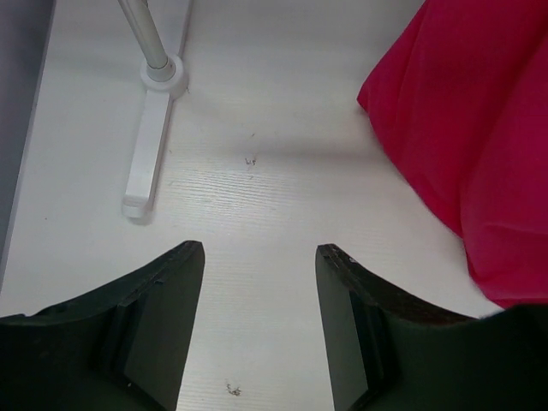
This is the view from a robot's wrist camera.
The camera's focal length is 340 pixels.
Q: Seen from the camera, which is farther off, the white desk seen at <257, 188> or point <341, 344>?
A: the white desk seen at <257, 188>
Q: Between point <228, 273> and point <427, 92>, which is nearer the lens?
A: point <427, 92>
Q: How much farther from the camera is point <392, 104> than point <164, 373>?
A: 26.5 centimetres
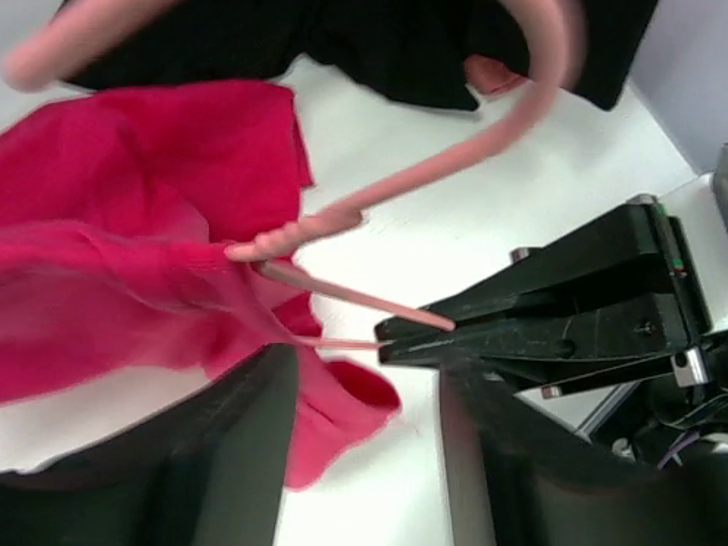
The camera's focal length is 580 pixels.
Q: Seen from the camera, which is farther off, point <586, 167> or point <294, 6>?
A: point <586, 167>
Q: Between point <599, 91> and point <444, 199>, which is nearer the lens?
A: point <599, 91>
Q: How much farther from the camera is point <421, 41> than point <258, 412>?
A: 47.6 centimetres
